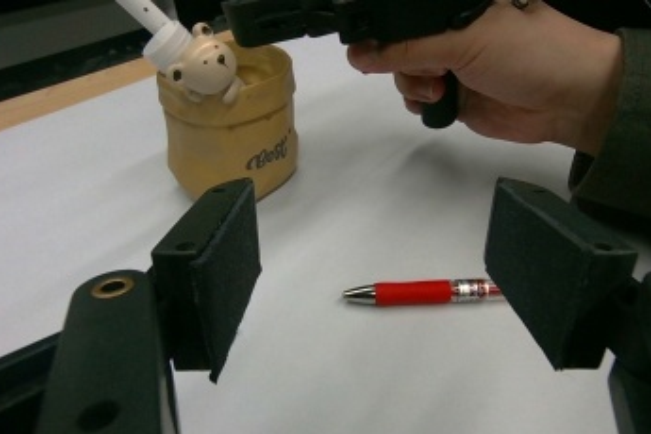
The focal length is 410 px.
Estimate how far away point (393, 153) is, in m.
0.309
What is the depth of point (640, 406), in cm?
6.8
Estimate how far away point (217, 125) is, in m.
0.219
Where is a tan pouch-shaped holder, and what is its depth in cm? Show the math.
Location: (233, 142)
Edges: (167, 124), (293, 116)
Size in pixels = sqrt((293 - 167)^2 + (124 - 116)^2) = 126 px
True size: about 7.3 cm
Distance from the camera = focal length * true size / size in pixels = 410 * 7.3 / 126 = 23.8 cm
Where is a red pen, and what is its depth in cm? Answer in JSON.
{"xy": [467, 289], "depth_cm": 20.9}
